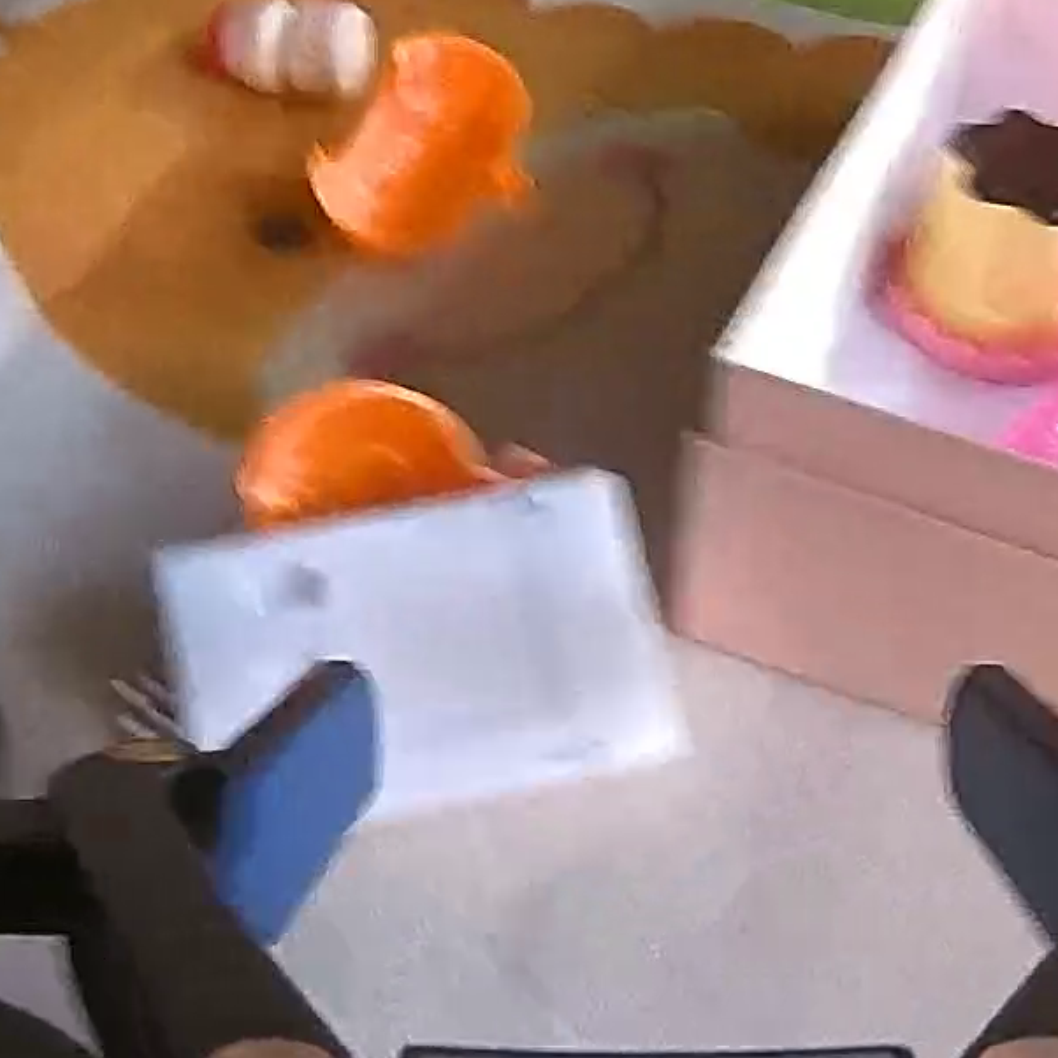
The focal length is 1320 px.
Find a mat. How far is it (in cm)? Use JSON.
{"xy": [816, 879], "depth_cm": 20.4}
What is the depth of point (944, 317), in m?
0.277
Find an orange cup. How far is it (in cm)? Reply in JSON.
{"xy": [359, 449], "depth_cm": 23.4}
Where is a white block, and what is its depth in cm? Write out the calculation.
Position in the image: (447, 651)
Edges: (175, 703), (655, 613)
Size in the image = sqrt((655 - 175)**2 + (703 - 613)**2) = 488 px
Actual size ~ 7.9 cm
Distance from the camera = focal length * actual size / size in the image = 1320 * 7.9 / 488 = 21.4 cm
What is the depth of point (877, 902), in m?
0.200
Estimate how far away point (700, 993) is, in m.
0.188
